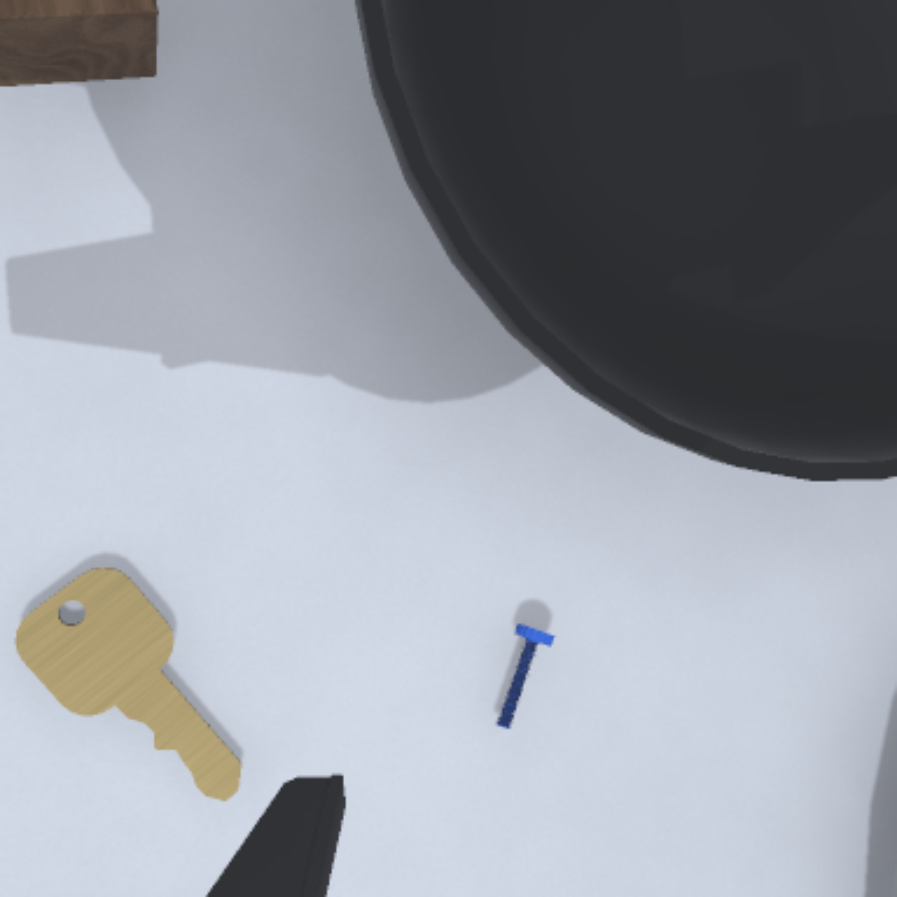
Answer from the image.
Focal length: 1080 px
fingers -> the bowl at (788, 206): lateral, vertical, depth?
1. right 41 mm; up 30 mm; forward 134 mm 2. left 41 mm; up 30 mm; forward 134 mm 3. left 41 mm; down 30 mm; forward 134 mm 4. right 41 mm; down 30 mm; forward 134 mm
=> 1
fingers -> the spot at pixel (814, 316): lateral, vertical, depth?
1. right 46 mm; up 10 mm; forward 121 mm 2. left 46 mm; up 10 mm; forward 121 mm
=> 1
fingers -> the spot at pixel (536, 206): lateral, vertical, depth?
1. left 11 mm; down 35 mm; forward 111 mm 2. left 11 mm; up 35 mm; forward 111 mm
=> 2
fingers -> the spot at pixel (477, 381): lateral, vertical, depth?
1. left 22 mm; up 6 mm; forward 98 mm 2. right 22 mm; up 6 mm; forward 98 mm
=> 1
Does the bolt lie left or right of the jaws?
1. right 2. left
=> 2
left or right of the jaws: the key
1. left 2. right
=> 1
